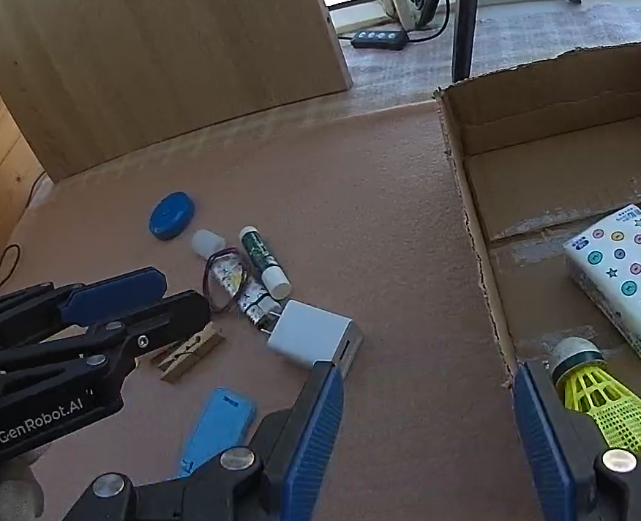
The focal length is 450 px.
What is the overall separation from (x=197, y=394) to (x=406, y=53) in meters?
0.363

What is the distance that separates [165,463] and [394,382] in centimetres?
17.1

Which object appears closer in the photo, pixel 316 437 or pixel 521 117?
pixel 316 437

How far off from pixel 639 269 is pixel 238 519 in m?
0.200

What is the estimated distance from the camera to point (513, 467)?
18.8 cm

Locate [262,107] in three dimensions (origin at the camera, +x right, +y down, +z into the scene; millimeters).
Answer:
(-66, -159, 459)

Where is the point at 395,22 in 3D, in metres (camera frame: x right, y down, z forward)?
(0.073, -0.270, 0.460)

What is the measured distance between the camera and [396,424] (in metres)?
0.228

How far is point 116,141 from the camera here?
54.7 cm

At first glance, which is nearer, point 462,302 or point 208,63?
point 462,302

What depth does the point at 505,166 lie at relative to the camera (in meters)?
0.277

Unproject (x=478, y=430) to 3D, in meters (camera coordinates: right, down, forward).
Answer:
(0.076, 0.086, 0.206)

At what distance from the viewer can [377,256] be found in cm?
29.1

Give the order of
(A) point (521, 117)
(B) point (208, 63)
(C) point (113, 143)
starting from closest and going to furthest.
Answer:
(A) point (521, 117) < (B) point (208, 63) < (C) point (113, 143)

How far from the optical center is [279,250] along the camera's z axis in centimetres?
33.3

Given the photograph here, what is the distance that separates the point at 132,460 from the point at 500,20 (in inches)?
20.31

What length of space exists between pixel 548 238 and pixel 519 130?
3.39 inches

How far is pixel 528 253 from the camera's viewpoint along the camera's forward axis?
24.0 cm

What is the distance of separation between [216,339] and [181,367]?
0.115ft

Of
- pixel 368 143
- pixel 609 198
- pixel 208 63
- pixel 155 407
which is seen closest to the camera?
pixel 609 198

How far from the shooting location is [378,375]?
247mm

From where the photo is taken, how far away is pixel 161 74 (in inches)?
17.94
